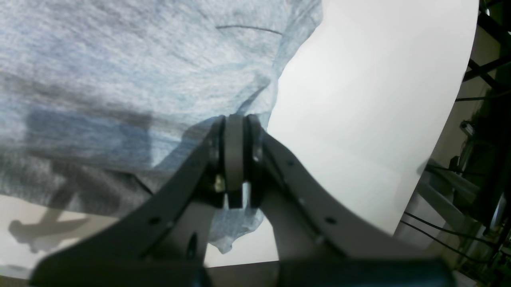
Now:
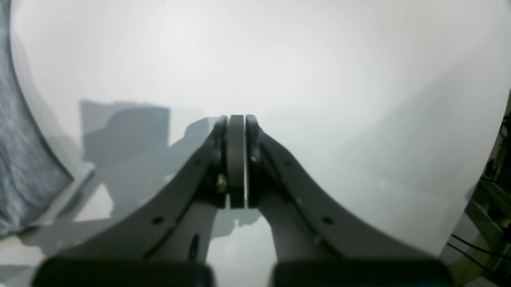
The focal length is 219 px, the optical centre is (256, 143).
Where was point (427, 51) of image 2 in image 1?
[380, 33]
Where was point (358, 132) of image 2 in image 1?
[323, 105]
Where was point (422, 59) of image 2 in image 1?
[377, 41]
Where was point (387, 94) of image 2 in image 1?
[346, 70]
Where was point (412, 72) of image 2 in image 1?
[368, 52]
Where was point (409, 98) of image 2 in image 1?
[367, 76]
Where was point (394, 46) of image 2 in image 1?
[351, 27]
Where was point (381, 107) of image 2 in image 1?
[342, 82]
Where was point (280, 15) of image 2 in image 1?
out of view
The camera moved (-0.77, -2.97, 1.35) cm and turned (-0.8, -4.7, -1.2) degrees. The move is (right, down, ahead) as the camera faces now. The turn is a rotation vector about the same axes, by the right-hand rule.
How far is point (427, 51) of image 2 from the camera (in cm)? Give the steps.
In image 1: (380, 33)
Lens distortion: small
Without the rotation = (380, 33) rotated by (0.8, 4.7, 1.2) degrees = (408, 26)
Shift in y = 26 − 51 = -25 px
Pixels from centre = 26 − 143 = -117 px
Depth = (focal length × move down − pixels from centre × move ahead) ÷ shift = (219 × (-2.97) − (-117) × 1.35) ÷ (-25) = (-650.43 − (-157.95)) ÷ (-25) = -492.48 ÷ (-25) = 19.7 cm
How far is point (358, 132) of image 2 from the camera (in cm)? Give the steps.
In image 1: (323, 105)
Lens distortion: small
Without the rotation = (323, 105) rotated by (0.8, 4.7, 1.2) degrees = (344, 102)
Shift in y = 102 − 132 = -30 px
Pixels from centre = 102 − 143 = -41 px
Depth = (focal length × move down − pixels from centre × move ahead) ÷ shift = (219 × (-2.97) − (-41) × 1.35) ÷ (-30) = (-650.43 − (-55.35)) ÷ (-30) = -595.08 ÷ (-30) = 19.8 cm
